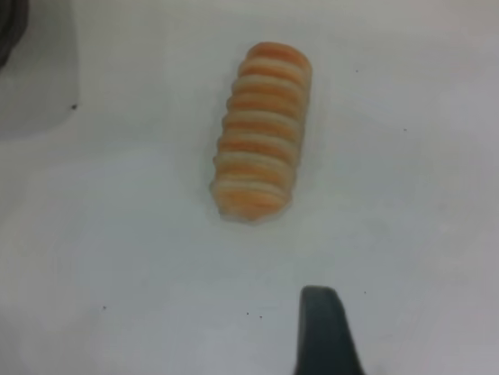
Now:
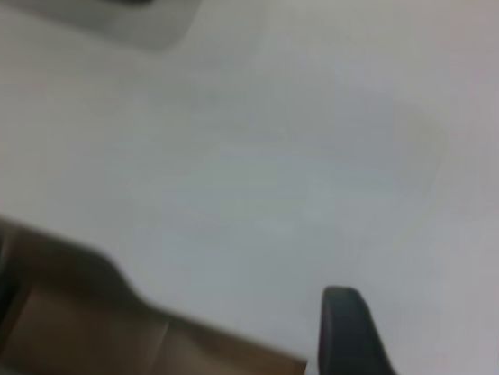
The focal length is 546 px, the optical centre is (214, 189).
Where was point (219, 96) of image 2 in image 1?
[178, 233]
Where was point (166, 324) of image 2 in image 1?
out of view
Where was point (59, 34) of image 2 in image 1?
[2, 184]
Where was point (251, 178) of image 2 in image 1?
[222, 323]
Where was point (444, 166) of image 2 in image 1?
[431, 286]
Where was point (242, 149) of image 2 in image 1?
[209, 290]
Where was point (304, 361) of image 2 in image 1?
out of view
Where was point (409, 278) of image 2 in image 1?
out of view
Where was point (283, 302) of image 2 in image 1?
out of view
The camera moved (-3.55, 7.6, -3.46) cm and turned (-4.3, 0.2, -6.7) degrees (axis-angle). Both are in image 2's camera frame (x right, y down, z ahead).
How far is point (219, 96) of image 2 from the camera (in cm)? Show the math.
Match in image 1: (178, 233)
Lens distortion: small
Without the rotation = (178, 233) rotated by (4.3, -0.2, 6.7) degrees = (174, 187)
Shift in y = 187 - 96 = 91 px
Pixels from centre = 187 - 189 = -2 px
Depth = (focal length * move down - pixels from centre * move ahead) / shift = (546 * 7.6 - (-2) * (-3.46)) / 91 = (4149.6 - 6.92) / 91 = 4142.68 / 91 = 45.5 cm
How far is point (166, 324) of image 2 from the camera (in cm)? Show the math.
Match in image 1: out of view, so can't triangulate
Depth by eye ~ 41.1 cm
